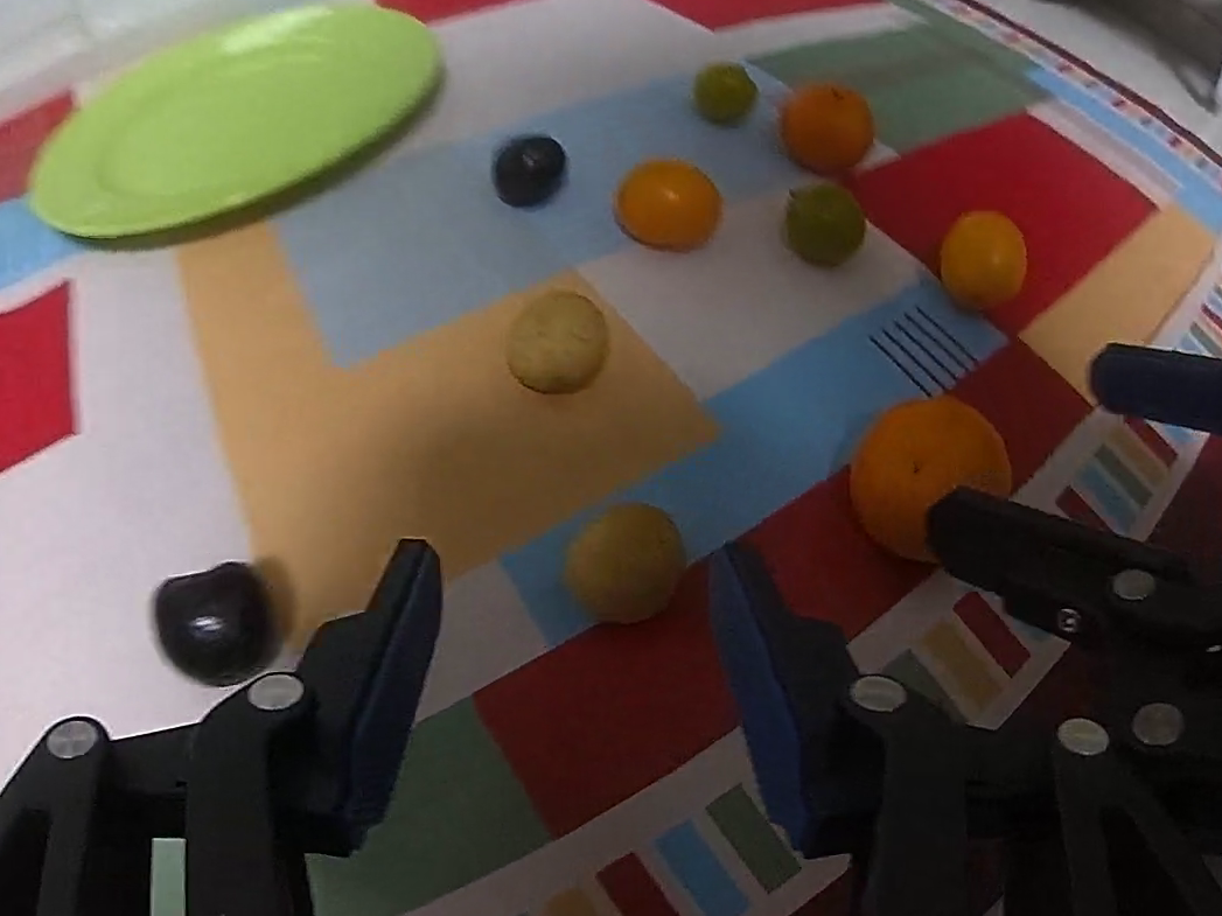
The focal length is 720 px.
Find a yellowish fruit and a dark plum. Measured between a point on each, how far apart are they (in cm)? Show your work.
Yellowish fruit: at (626, 561), depth: about 14.8 cm
Dark plum: at (214, 623), depth: about 13.5 cm
Offset in the image plane: about 9.0 cm
Depth offset = 14.8 - 13.5 = 1.3 cm
Straight-line distance = sqrt(offset in the image plane^2 + depth offset^2) = sqrt(9.0^2 + 1.3^2) = 9.1 cm
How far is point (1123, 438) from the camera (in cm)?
18.6
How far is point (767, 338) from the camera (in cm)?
21.6
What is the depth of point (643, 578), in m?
0.15
